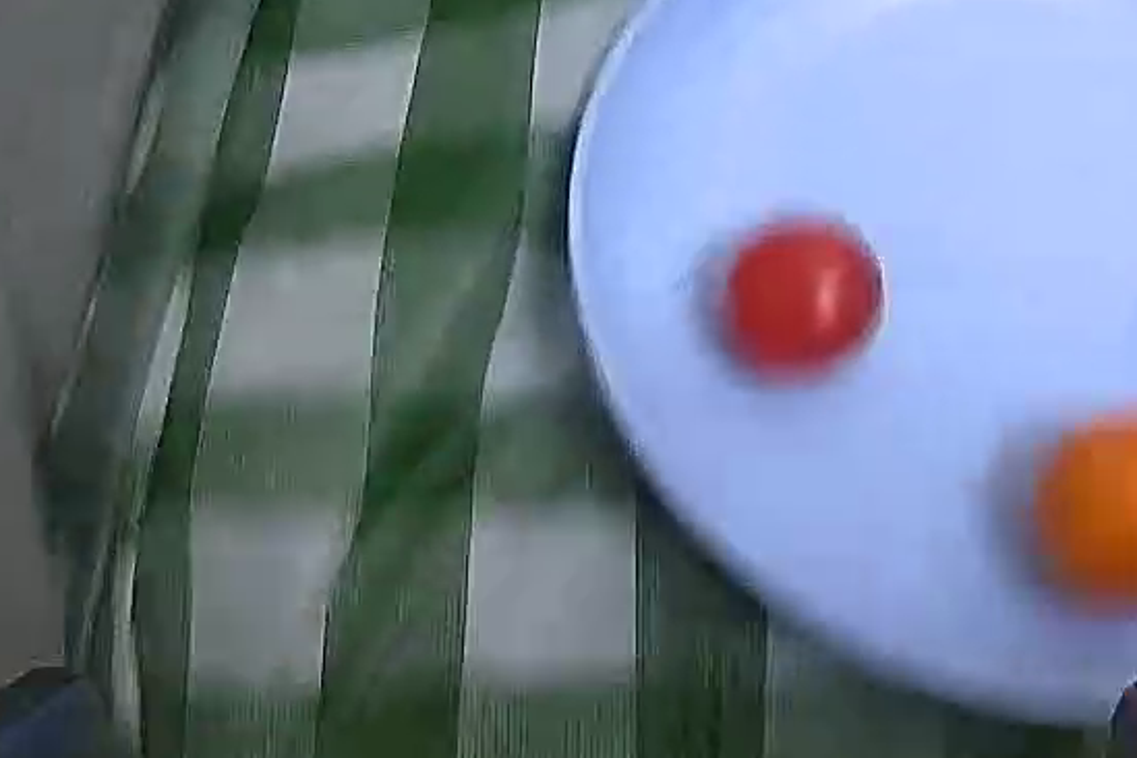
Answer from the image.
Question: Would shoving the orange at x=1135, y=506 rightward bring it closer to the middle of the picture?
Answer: no

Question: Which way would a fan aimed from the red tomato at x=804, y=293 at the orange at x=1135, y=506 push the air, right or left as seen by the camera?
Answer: right

